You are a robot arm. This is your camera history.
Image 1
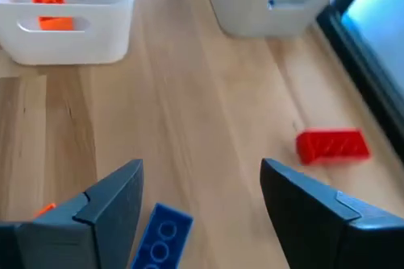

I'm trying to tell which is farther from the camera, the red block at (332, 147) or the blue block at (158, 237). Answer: The red block.
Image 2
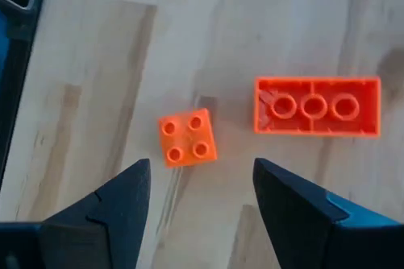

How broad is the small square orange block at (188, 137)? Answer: 32 millimeters.
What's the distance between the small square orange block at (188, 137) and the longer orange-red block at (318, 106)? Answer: 75 millimeters.
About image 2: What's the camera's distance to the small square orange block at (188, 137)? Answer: 158 millimeters.
